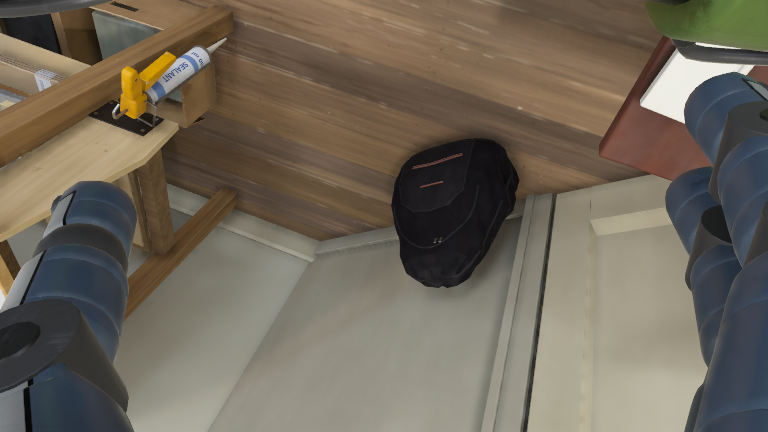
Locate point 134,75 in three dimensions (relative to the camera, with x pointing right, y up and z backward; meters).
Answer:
(-0.458, 0.258, -0.950)

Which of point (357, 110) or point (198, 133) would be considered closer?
point (357, 110)

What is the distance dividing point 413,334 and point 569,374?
1.390ft

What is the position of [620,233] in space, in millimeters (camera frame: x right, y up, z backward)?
(570, -42, -1249)

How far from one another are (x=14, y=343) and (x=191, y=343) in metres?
1.628

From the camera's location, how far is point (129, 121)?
42.53 inches

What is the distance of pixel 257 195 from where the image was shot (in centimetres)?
188.6

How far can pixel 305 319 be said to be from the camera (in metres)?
1.599

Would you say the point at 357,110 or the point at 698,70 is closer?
the point at 698,70

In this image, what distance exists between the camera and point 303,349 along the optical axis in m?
1.484

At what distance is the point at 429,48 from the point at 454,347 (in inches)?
29.33

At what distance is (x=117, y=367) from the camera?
1.481 metres

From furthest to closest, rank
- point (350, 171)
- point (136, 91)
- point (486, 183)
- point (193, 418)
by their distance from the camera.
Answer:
point (350, 171) > point (193, 418) > point (486, 183) > point (136, 91)

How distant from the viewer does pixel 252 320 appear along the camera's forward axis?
5.468ft

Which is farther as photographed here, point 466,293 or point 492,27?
point 466,293

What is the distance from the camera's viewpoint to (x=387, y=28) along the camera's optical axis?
1.324 m

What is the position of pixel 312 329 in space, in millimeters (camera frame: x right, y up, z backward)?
(-212, -337, -1540)

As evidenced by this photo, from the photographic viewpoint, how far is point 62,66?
120.3 cm

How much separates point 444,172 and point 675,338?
2.074 feet

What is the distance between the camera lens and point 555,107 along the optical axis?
131.6 centimetres

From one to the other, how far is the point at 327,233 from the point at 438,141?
2.005 ft

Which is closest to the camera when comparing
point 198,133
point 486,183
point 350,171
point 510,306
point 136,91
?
point 136,91

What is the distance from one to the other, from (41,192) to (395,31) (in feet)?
2.847
